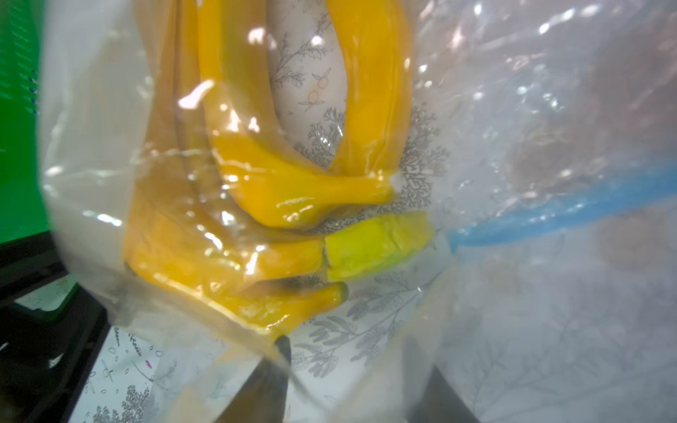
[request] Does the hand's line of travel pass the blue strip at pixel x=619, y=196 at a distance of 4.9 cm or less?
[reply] no
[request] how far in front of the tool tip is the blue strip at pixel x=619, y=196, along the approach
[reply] 2.2 cm
